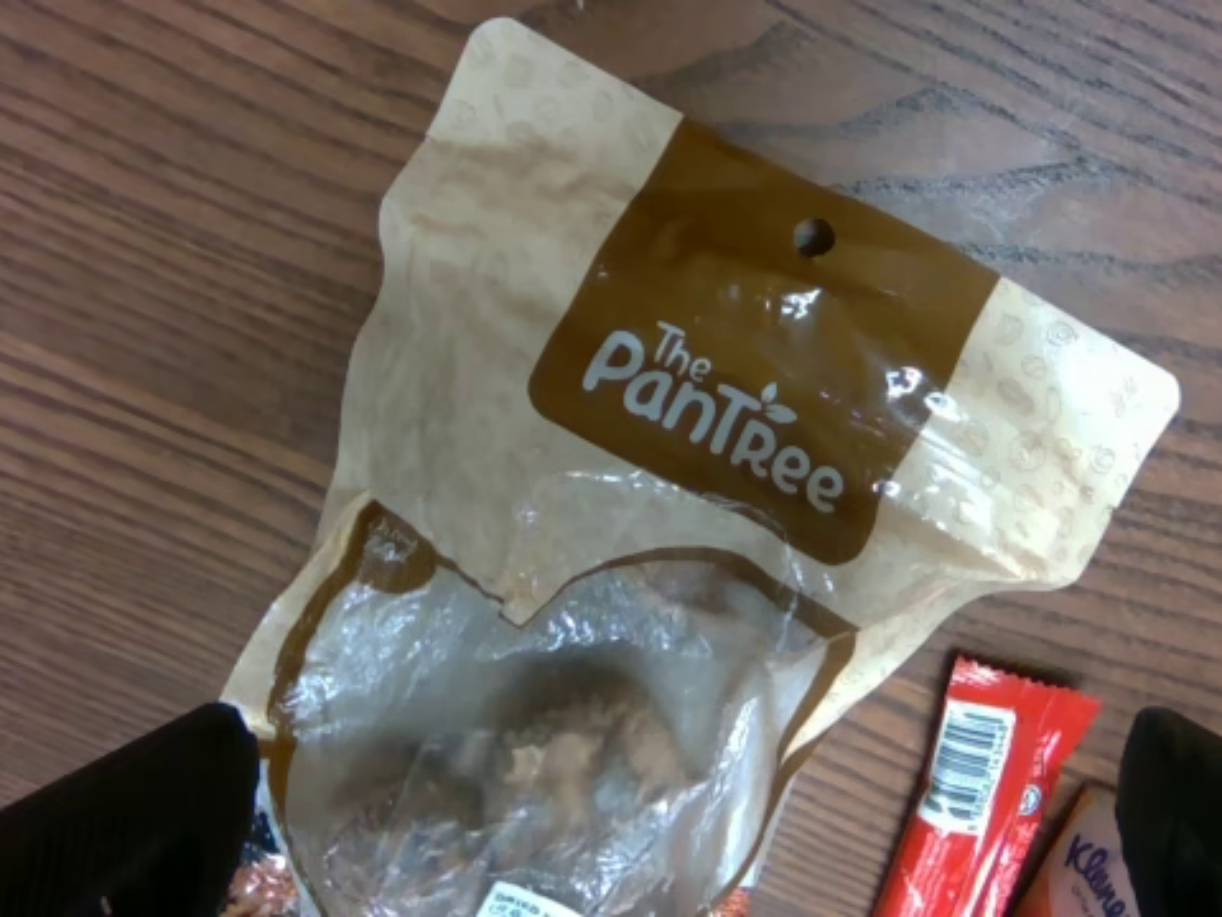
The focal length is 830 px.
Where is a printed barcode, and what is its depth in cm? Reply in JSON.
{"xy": [971, 750], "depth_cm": 18.9}
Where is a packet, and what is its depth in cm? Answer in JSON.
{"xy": [1017, 722], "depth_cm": 18.8}
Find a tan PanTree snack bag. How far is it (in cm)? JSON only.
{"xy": [734, 434], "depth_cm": 15.3}
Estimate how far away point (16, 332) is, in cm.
18.3
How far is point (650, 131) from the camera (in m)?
0.160
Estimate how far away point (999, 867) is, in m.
0.197
